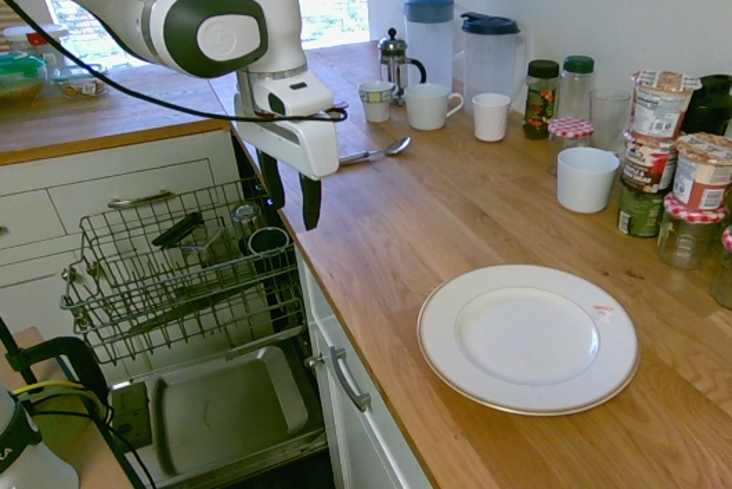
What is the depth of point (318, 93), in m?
0.638
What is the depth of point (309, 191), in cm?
70.5
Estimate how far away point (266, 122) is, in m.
0.699
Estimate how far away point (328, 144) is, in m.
0.649
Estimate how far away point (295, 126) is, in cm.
62.7
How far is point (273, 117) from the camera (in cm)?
66.5
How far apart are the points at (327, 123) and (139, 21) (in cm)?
21.7
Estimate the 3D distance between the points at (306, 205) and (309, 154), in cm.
10.1
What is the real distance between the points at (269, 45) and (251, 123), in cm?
16.1
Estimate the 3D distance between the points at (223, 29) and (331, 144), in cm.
17.0
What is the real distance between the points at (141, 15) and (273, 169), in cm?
26.2
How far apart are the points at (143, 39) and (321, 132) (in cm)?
20.5
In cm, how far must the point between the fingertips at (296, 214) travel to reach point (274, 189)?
5.0
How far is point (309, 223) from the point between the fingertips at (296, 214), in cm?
5.0
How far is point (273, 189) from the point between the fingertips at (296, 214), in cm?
5.1
